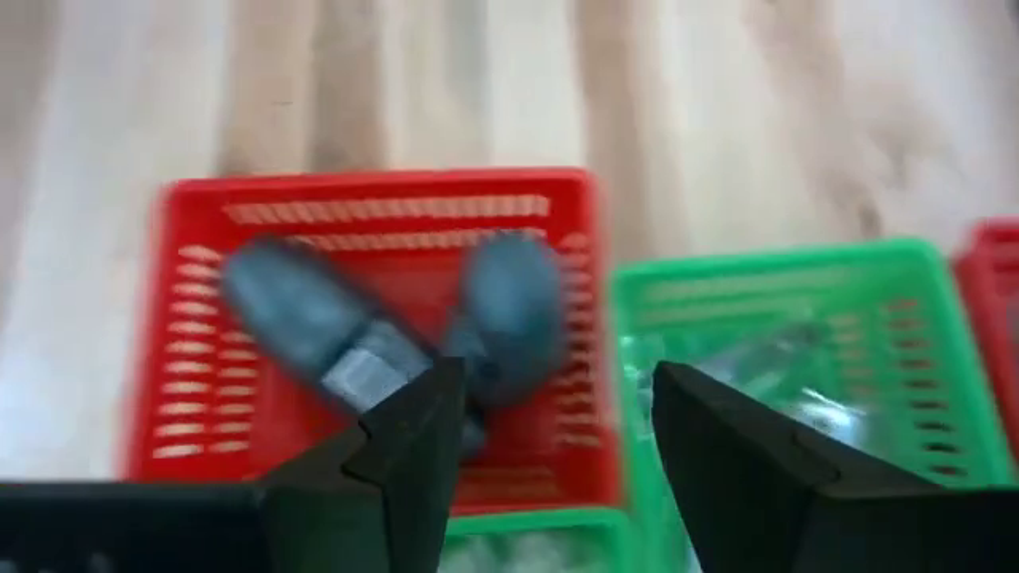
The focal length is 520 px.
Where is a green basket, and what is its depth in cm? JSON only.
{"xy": [599, 527], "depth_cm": 15.2}
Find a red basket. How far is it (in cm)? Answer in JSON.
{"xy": [228, 419], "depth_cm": 19.6}
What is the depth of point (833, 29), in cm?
25.7
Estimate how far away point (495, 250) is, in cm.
11.7
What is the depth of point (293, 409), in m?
0.213
